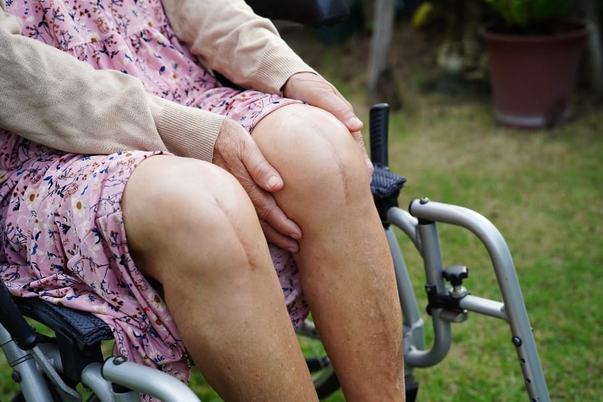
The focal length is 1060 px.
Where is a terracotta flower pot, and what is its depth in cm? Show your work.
Location: (533, 74)
Endpoints: (506, 124), (567, 25)
Span in pixels = √((567 − 506)² + (124 − 25)²) = 116 px
Real span ≈ 32.1 cm
Depth = focal length × real span / span in pixels = 1060 × 32.1 / 116 = 293.3 cm
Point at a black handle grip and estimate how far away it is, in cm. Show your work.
Location: (378, 133)
Endpoints: (379, 103), (379, 165)
Span in pixels = 165 − 103 = 62 px
Real span ≈ 8.7 cm
Depth = focal length × real span / span in pixels = 1060 × 8.7 / 62 = 148.7 cm
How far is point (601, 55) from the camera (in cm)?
317.0
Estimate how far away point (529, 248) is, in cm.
218.7
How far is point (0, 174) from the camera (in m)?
1.30
